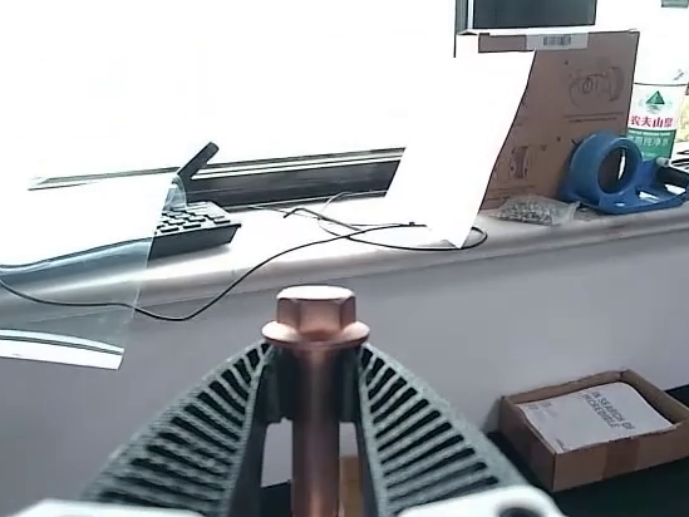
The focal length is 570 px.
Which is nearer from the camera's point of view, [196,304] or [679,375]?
[196,304]

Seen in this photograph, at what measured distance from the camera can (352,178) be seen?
81.1 centimetres

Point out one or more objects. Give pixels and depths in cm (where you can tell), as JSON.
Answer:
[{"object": "bright windowsill", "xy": [619, 226], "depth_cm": 67.6}, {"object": "keyboard", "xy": [193, 223]}]

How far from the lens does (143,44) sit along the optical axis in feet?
2.497

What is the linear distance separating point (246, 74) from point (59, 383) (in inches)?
19.02

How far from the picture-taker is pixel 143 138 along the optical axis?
790 millimetres

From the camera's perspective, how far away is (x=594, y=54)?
0.684 meters

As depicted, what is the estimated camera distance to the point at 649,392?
29.60 inches

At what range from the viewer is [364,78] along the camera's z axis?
0.847 meters

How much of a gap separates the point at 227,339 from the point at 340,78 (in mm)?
461

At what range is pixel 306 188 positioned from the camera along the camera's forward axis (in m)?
0.795

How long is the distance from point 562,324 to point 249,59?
54.7 centimetres

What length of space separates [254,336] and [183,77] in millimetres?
418

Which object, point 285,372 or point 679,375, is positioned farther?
point 679,375

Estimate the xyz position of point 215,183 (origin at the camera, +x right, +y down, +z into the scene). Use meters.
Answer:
(-0.171, -0.099, 0.758)

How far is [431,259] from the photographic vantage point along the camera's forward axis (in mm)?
606

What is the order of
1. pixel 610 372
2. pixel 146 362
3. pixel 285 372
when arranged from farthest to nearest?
1. pixel 610 372
2. pixel 146 362
3. pixel 285 372

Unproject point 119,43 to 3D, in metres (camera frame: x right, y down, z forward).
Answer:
(-0.295, -0.282, 0.754)
